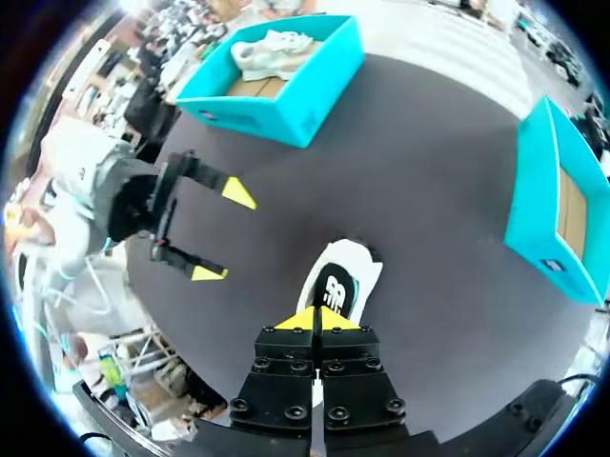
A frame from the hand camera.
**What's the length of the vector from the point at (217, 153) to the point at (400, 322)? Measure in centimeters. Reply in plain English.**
I get 53.1 cm.

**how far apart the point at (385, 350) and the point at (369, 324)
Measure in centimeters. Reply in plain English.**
approx 6.0 cm

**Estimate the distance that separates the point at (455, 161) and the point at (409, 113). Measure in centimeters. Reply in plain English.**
~12.6 cm

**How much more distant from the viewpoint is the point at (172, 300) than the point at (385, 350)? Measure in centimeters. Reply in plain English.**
Approximately 14.4 cm.

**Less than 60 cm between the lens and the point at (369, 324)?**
Yes

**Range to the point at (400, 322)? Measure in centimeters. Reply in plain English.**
The point at (400, 322) sits about 28.5 cm away.

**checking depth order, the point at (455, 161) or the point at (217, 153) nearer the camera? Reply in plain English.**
The point at (455, 161), I think.

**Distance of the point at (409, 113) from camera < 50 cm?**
Yes

